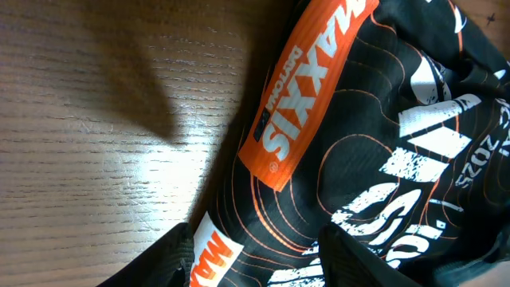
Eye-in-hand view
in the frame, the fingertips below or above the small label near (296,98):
below
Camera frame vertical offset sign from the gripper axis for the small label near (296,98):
up
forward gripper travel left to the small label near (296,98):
1.2 centimetres
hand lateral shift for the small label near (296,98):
1.4 centimetres to the right
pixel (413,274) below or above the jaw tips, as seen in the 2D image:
below
